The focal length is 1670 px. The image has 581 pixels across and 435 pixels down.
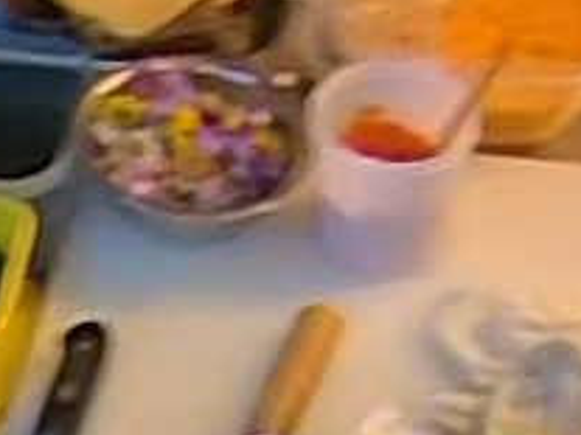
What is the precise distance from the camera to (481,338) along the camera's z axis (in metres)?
0.873

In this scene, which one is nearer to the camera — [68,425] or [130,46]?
[68,425]

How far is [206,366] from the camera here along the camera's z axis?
0.911 metres

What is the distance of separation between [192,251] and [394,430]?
0.186 meters

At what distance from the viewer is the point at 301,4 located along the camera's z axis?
3.296ft

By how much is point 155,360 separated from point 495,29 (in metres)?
0.315

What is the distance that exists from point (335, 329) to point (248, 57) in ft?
0.629

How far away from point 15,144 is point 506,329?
327 millimetres

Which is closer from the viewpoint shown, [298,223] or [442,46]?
[298,223]

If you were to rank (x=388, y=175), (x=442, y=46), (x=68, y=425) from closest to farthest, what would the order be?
1. (x=68, y=425)
2. (x=388, y=175)
3. (x=442, y=46)

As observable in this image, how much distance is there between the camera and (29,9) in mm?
1010

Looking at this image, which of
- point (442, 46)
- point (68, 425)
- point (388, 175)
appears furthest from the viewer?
point (442, 46)

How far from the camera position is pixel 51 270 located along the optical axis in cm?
88.1

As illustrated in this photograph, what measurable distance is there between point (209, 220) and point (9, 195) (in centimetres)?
11.0

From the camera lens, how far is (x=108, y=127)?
3.049 ft

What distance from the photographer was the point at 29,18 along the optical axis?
100.8 centimetres

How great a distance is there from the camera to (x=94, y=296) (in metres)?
0.884

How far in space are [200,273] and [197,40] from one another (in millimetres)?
153

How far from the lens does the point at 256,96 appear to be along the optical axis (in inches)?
38.16

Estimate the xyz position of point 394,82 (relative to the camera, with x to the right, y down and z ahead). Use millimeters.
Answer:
(58, -76, 943)

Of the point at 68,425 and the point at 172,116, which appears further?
the point at 172,116

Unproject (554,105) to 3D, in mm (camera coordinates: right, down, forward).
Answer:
(154, -66, 986)

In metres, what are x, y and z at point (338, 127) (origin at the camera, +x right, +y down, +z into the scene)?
(0.026, -0.050, 0.923)
